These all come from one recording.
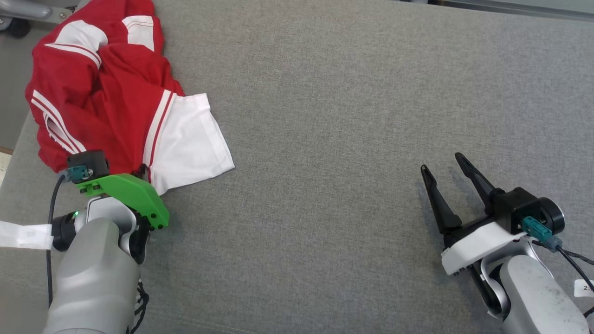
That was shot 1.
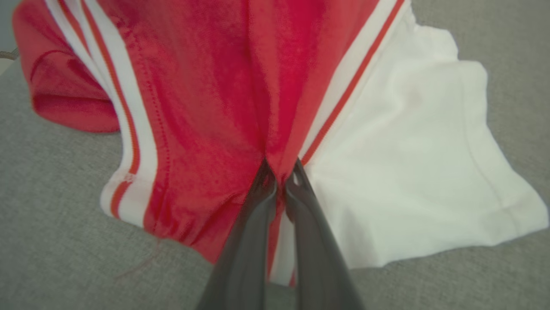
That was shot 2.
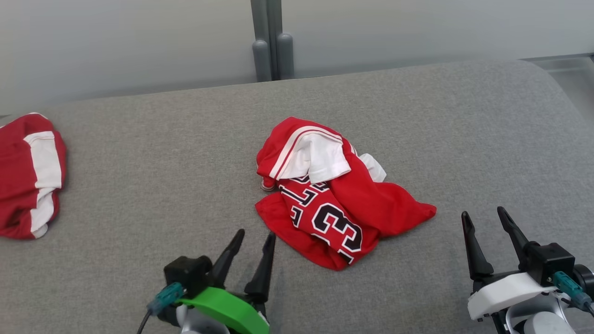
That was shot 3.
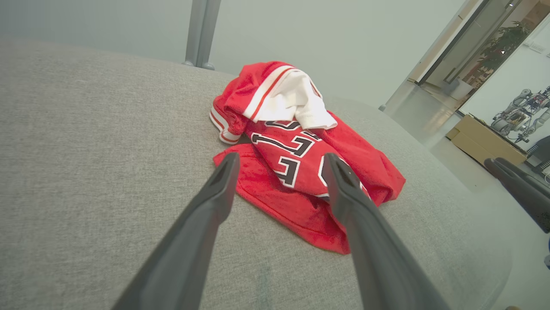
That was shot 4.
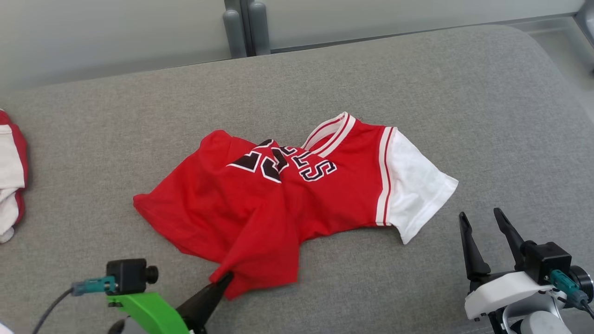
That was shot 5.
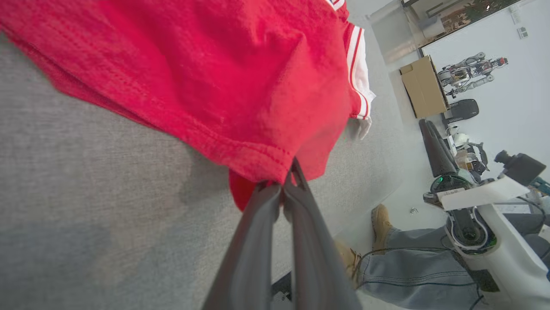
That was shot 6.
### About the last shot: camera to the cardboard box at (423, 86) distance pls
Roughly 220.8 cm.

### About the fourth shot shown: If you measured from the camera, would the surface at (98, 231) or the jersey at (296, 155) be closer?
The surface at (98, 231), it seems.

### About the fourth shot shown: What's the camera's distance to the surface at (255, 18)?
It's 64.2 cm away.

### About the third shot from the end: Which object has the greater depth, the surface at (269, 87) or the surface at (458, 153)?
It's the surface at (458, 153).

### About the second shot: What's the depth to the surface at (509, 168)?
Somewhere near 10.7 cm.

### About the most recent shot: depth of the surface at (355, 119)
Around 33.1 cm.

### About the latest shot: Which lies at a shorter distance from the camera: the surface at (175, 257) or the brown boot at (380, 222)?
The surface at (175, 257).

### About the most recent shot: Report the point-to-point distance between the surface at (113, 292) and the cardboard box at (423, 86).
Close to 278.6 cm.

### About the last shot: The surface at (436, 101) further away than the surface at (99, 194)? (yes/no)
Yes

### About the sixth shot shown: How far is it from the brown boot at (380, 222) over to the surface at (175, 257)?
Around 110.0 cm, point to point.

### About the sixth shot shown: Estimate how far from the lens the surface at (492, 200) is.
Roughly 22.9 cm from the viewpoint.

